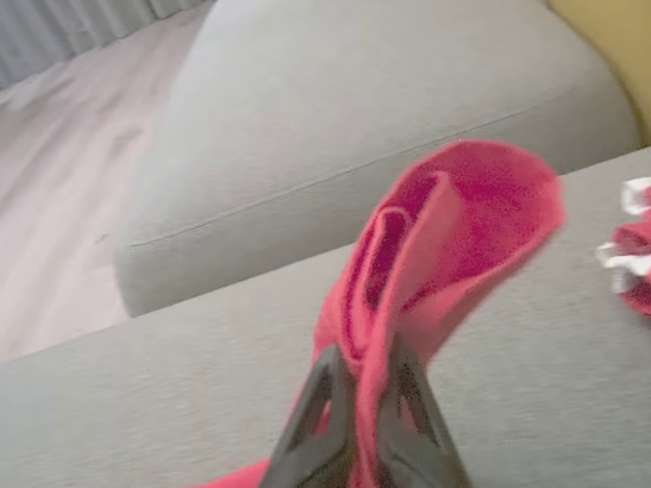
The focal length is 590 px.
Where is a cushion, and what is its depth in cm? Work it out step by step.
Pixel: (377, 56)
Endpoints: (144, 155), (555, 18)
Apparent span = sqrt((555 - 144)**2 + (155 - 18)**2) = 433 px
Real span ~ 49.2 cm
Depth = focal length * real span / apparent span = 590 * 49.2 / 433 = 67.0 cm
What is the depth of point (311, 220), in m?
0.564
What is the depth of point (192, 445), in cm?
28.8
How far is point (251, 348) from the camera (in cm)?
33.7
